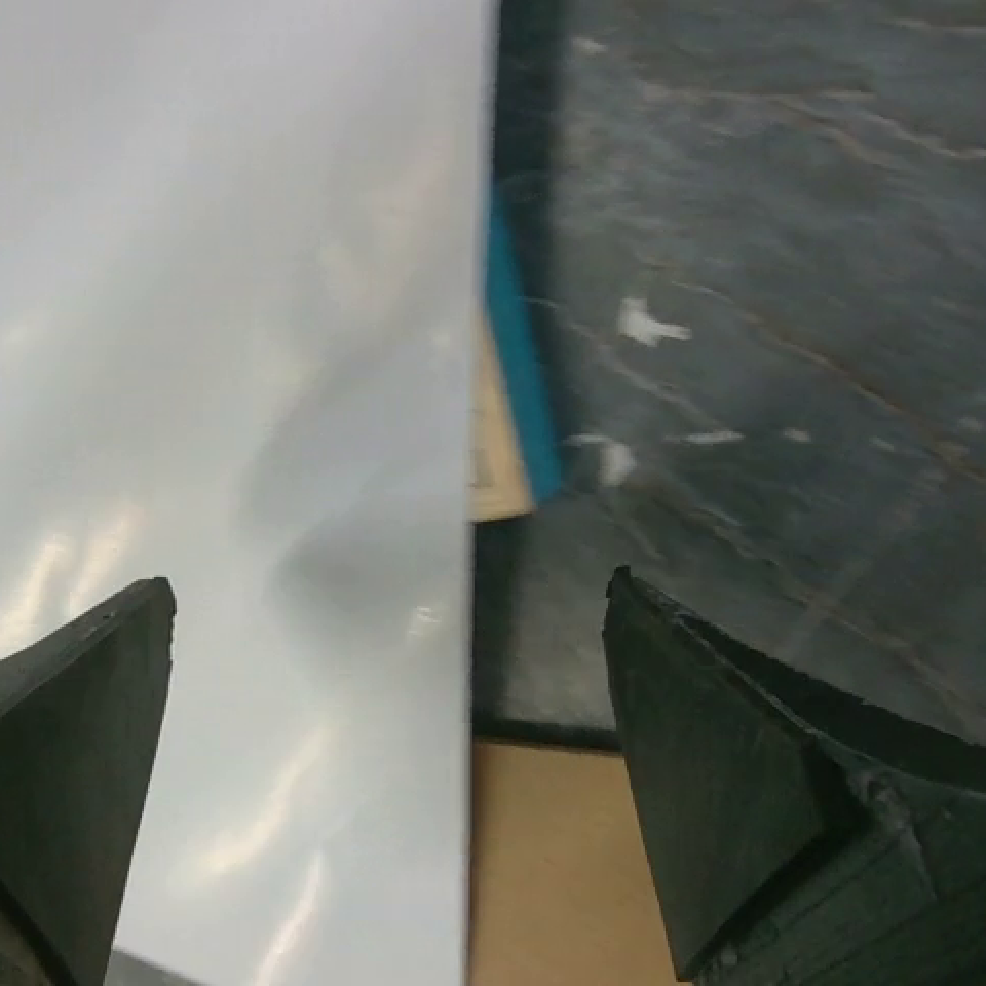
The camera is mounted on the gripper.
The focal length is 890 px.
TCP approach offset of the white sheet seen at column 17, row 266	4 in
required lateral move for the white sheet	left
